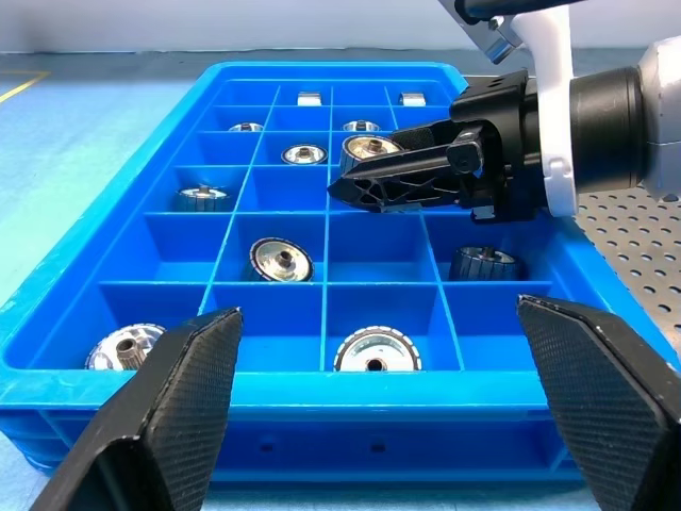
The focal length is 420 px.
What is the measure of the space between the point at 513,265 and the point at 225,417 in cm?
17.7

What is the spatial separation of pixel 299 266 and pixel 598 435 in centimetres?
17.2

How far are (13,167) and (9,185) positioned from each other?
0.122 ft

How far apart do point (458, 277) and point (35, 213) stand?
0.341m

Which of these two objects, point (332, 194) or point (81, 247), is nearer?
point (81, 247)

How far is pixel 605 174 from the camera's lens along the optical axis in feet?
0.562

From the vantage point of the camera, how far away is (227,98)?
0.390 metres

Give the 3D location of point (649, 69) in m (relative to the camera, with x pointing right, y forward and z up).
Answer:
(0.114, 0.156, 0.071)

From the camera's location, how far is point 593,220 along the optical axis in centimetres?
34.7

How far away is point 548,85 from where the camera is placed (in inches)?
6.53

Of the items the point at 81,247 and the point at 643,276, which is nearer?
the point at 81,247

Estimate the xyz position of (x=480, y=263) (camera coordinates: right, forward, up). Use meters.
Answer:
(0.072, 0.220, -0.003)

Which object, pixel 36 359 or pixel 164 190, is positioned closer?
pixel 36 359

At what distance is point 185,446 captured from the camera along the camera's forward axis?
7.0 centimetres

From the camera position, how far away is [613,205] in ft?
1.185

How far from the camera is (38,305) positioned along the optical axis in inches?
5.95

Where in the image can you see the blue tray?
(128, 266)

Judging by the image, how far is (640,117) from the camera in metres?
0.159
